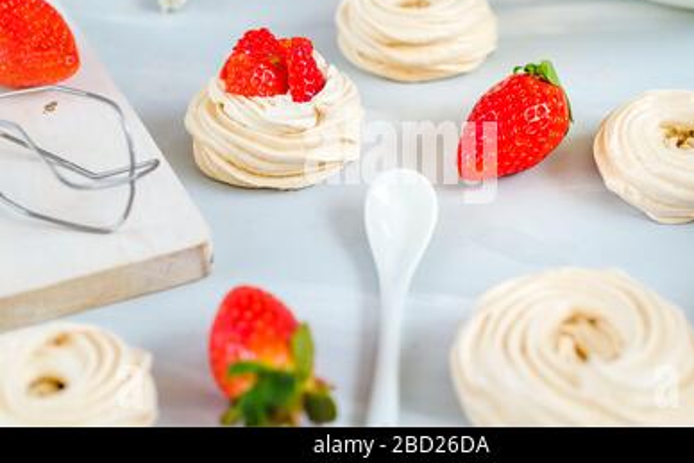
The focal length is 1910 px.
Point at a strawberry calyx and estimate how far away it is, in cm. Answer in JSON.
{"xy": [283, 390], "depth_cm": 54.6}
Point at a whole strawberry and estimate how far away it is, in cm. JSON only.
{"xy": [265, 363], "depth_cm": 55.3}
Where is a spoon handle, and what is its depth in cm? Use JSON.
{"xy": [387, 363], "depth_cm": 58.2}
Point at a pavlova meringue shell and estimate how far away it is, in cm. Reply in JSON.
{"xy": [580, 354], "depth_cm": 57.4}
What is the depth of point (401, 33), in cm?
71.4
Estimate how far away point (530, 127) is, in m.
0.655
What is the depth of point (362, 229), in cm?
65.0
